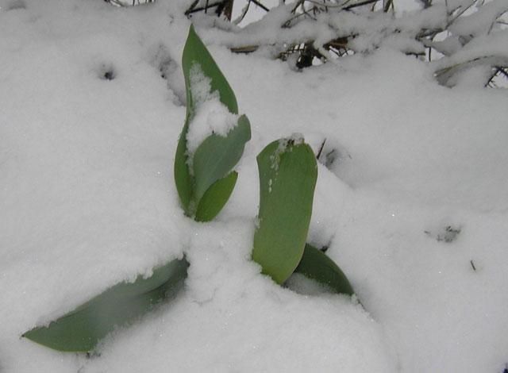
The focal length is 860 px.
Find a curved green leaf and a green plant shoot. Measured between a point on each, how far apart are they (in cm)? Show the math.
Curved green leaf: at (110, 310), depth ≈ 49.7 cm
Green plant shoot: at (214, 150), depth ≈ 52.6 cm
Offset in the image plane ≈ 11.1 cm
Depth offset = 52.6 − 49.7 = 2.9 cm
Straight-line distance = √(offset in the image plane² + depth offset²) = √(11.1² + 2.9²) = 11.5 cm
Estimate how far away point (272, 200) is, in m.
0.500
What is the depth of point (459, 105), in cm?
67.1
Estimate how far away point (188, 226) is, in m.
0.549
